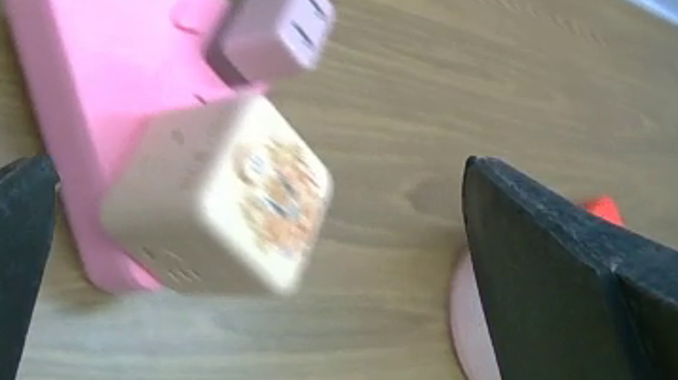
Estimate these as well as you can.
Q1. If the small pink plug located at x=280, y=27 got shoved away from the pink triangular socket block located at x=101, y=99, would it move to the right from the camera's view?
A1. yes

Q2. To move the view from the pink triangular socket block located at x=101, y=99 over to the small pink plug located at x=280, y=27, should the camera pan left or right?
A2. right

